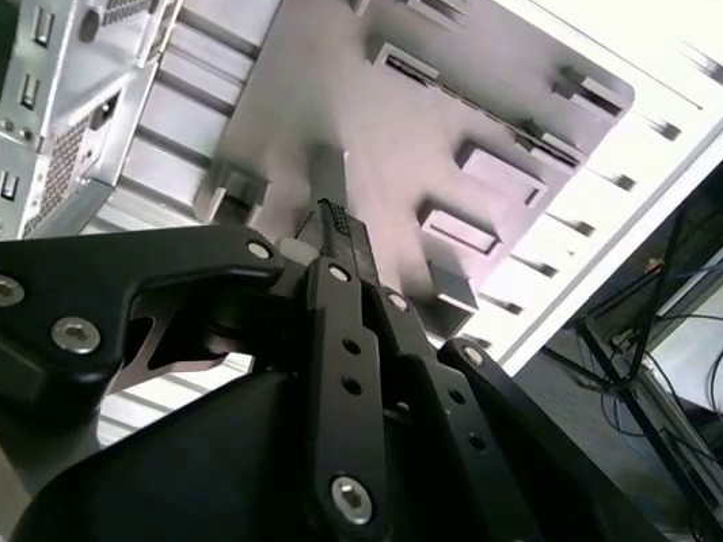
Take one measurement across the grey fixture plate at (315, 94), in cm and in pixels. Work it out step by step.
Physical span ≈ 21.5 cm
Edge pixels: (263, 46), (539, 215)
Span in the image = sqrt((539 - 263)^2 + (215 - 46)^2) = 324 px
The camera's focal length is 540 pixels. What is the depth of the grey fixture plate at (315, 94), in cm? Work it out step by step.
Depth = focal length * physical span / span in the image = 540 * 21.5 / 324 = 35.8 cm
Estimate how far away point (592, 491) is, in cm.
9.2
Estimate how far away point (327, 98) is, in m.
0.334
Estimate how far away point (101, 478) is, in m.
0.062
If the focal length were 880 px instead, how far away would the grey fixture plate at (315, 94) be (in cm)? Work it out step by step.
Depth = focal length * physical span / span in the image = 880 * 21.5 / 324 = 58.4 cm
